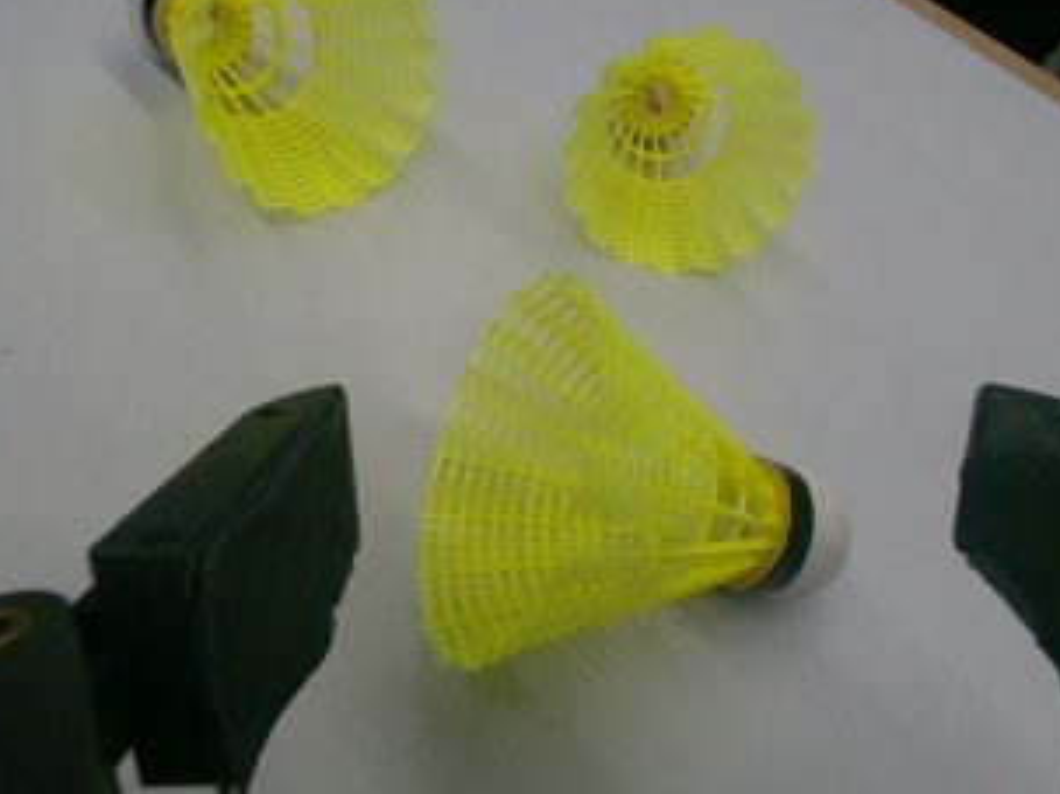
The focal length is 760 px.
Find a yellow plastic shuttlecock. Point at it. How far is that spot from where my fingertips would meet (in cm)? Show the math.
Where the fingertips would meet: pixel (649, 432), depth ≈ 11.2 cm
Yellow plastic shuttlecock: pixel (341, 1), depth ≈ 18.8 cm
Forward = object depth - fingertip depth = 18.8 - 11.2 = 7.6 cm
Right of the fingertips ≈ -7.1 cm
Down from the fingertips ≈ -10.2 cm
Total distance = sqrt(forward^2 + right^2 + down^2) = sqrt(7.6^2 + (-7.1)^2 + (-10.2)^2) = 14.6 cm
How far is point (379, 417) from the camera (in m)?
0.16
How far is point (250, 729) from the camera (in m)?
0.07
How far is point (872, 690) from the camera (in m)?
0.15
